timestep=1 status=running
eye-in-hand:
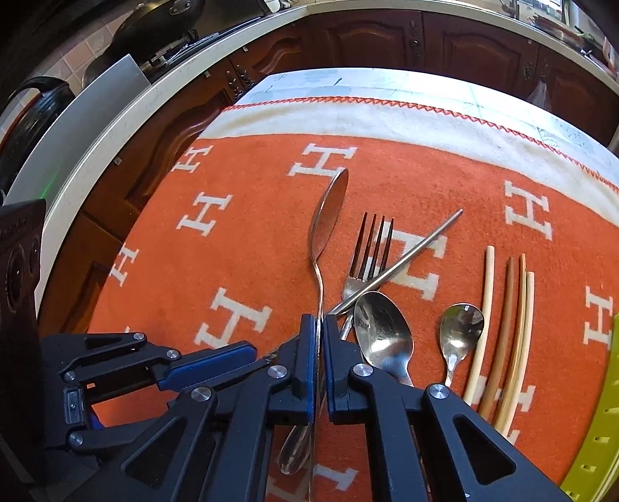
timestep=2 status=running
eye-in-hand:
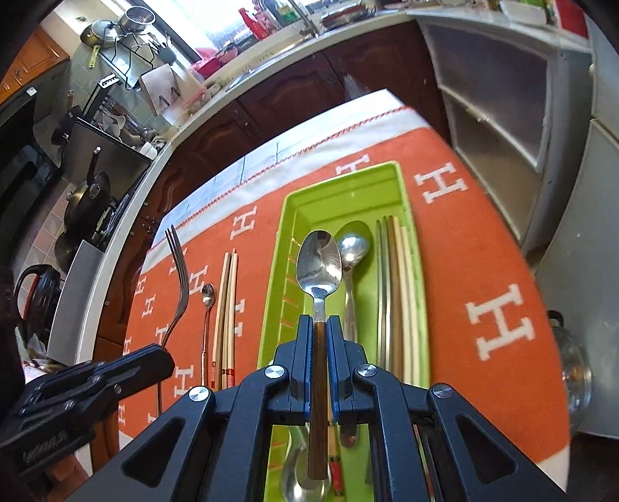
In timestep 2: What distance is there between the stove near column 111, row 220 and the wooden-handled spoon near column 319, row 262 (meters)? 1.046
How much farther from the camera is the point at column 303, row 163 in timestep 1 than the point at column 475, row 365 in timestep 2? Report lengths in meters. 0.084
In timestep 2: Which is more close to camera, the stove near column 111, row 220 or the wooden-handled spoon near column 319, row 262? wooden-handled spoon
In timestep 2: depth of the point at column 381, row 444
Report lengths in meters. 0.042
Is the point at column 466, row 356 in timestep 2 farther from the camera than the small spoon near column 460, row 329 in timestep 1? Yep.
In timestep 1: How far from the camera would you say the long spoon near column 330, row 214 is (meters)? 0.168
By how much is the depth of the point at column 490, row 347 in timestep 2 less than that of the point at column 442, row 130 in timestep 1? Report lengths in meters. 0.068
